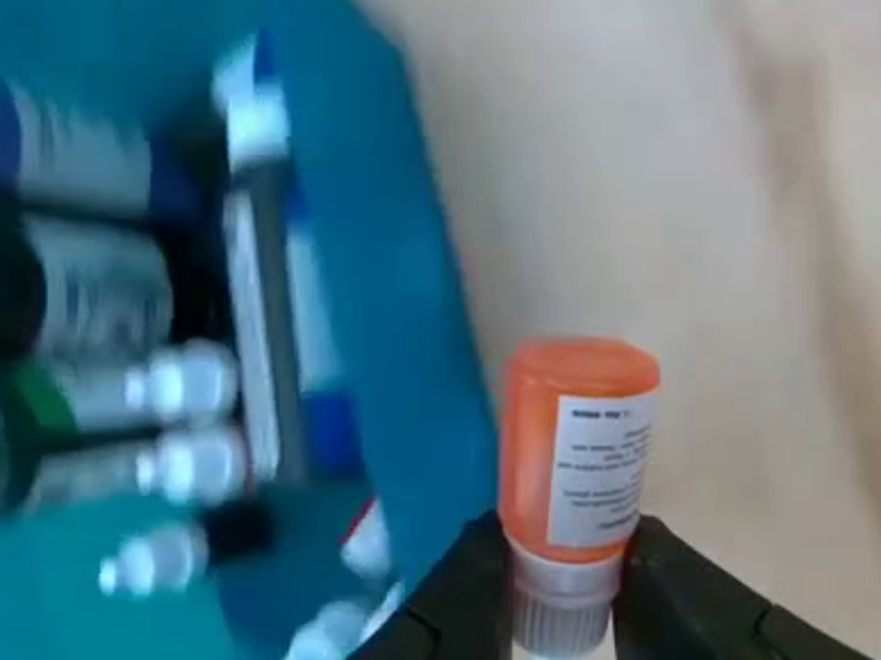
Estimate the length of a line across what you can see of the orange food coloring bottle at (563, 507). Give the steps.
Real span ≈ 1.8 cm
Edges: (499, 498), (637, 519)
Span in pixels = √((637 - 499)² + (519 - 498)²) = 140 px
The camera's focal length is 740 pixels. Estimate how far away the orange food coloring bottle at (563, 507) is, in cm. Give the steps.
Depth = focal length · real span / span in pixels = 740 · 1.8 / 140 = 9.5 cm
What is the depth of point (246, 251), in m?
0.173
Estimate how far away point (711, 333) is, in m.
0.168
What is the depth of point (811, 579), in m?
0.166
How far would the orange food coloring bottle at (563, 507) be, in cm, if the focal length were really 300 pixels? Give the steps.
Depth = focal length · real span / span in pixels = 300 · 1.8 / 140 = 3.9 cm
